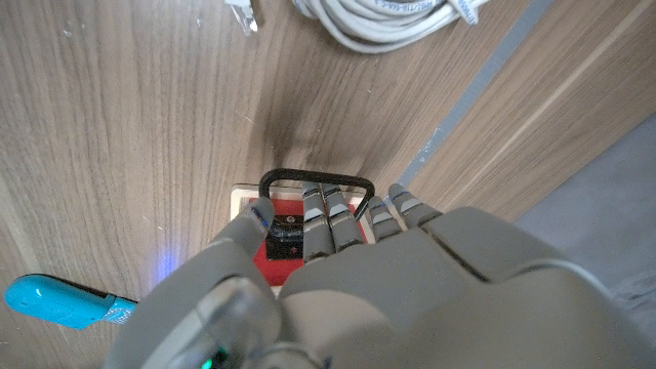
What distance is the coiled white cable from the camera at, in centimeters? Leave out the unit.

13

